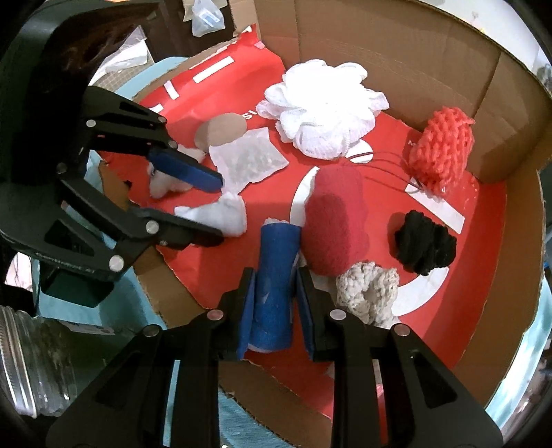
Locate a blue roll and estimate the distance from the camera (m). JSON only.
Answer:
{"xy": [274, 282], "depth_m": 0.109}

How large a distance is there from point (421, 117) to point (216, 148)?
0.677 feet

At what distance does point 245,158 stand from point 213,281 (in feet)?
0.31

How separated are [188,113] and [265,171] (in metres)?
0.13

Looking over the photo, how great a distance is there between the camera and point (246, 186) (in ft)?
0.55

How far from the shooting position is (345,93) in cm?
12.7

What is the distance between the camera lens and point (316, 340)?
66mm

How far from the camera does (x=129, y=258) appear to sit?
0.08 meters

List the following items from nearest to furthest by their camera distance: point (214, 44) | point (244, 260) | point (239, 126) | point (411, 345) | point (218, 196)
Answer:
1. point (411, 345)
2. point (244, 260)
3. point (218, 196)
4. point (239, 126)
5. point (214, 44)

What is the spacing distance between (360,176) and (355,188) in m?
0.01

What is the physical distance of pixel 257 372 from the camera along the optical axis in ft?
0.32

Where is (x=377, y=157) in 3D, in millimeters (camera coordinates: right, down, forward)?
(92, -55, 168)

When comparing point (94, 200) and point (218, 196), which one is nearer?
point (94, 200)

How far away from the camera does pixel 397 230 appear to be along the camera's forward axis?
5.44 inches

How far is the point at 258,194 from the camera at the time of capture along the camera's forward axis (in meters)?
0.16

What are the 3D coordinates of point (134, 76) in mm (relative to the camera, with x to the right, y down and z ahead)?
(-785, -806, 794)

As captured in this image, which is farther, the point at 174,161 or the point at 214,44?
the point at 214,44

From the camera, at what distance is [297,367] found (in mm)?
105
